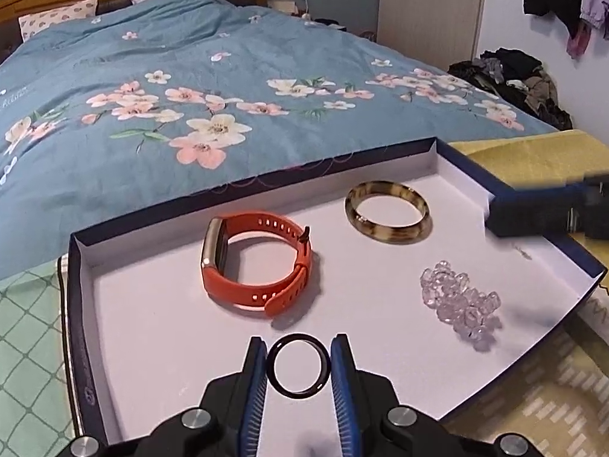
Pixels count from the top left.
(1) I'm about to grab the orange watch. How wide is it, in cm? Digits only.
Solution: 6.1
(2) How far does the blue floral bedspread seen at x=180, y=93 lie from the point of view of this shot, in cm? Digits only.
Solution: 66.6
(3) Tell me how far into the scene the orange watch sits, measured from the camera. (Unit: cm) Digits only.
Solution: 18.9
